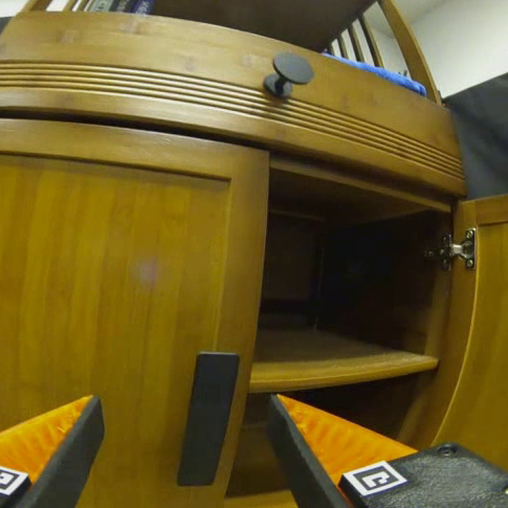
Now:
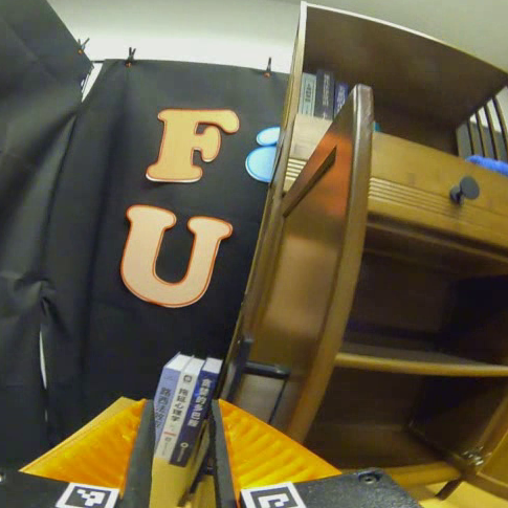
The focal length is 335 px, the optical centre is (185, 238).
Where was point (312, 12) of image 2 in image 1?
out of view
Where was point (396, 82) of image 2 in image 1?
[225, 0]
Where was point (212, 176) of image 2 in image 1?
hidden
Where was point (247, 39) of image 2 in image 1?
out of view
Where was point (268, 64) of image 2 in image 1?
hidden
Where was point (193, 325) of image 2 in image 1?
hidden
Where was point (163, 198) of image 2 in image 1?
out of view
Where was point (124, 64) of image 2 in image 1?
out of view
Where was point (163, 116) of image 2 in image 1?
out of view
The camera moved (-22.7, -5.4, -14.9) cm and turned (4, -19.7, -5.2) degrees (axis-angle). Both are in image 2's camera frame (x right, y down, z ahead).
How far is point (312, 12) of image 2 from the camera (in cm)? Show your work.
In image 1: out of view, so can't triangulate
Depth by eye ≈ 53.2 cm
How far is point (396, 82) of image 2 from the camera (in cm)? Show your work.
In image 1: (225, 0)
Lens distortion: too large to triangulate
Depth by eye ≈ 65.6 cm
